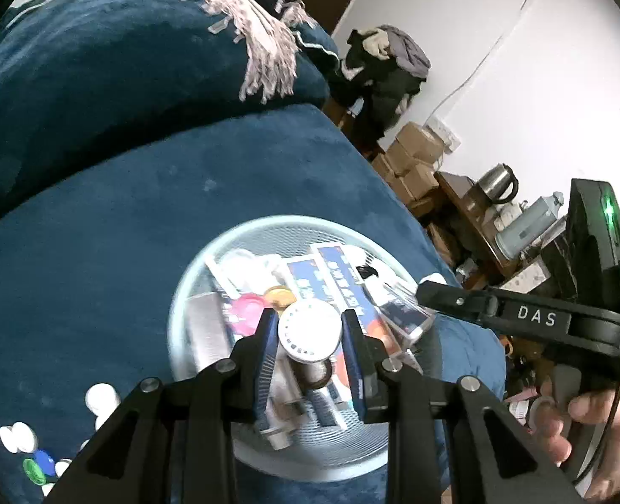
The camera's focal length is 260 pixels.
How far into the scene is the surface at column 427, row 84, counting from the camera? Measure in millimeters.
1307 millimeters

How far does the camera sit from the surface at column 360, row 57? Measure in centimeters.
115.4 centimeters

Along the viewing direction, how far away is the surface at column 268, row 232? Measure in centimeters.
27.0 centimeters

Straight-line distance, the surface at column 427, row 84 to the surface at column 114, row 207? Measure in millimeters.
1796 millimeters

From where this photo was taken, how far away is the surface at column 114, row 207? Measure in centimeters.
28.2 centimeters

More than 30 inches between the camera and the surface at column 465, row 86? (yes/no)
Yes

